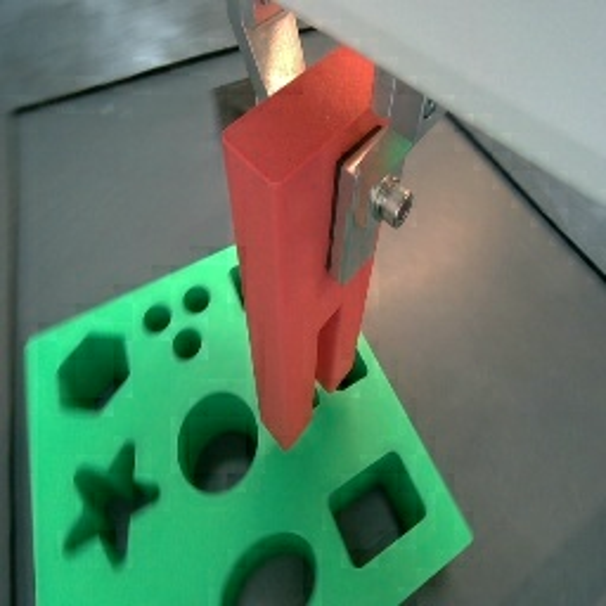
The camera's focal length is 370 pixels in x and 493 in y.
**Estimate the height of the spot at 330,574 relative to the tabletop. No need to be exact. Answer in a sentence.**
Its height is 5 centimeters.

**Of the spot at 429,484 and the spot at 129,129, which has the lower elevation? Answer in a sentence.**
It's the spot at 129,129.

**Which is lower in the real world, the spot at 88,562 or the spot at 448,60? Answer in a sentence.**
The spot at 88,562 is lower.

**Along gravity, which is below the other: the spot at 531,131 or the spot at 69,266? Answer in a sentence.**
It's the spot at 69,266.

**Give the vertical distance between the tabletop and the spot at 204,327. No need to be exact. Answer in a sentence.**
Its height is 5 centimeters.

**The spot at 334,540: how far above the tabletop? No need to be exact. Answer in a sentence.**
Its height is 5 centimeters.

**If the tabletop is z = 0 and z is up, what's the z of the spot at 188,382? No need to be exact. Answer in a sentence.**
Its height is 5 centimeters.

